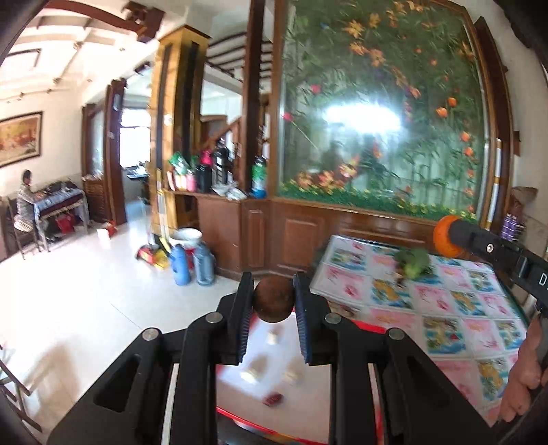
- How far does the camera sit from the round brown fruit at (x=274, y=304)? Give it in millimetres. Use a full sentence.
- From where the picture was taken, the round brown fruit at (x=274, y=304) is about 99 millimetres away.
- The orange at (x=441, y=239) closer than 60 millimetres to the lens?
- no
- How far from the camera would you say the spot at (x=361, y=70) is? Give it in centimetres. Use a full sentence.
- The spot at (x=361, y=70) appears at a camera distance of 111.4 centimetres.
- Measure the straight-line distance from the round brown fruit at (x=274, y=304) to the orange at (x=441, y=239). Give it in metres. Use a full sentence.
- The distance of the round brown fruit at (x=274, y=304) from the orange at (x=441, y=239) is about 0.132 metres.
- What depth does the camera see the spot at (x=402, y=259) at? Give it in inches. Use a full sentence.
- The depth of the spot at (x=402, y=259) is 22.1 inches.
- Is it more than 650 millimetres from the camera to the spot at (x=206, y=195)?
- yes
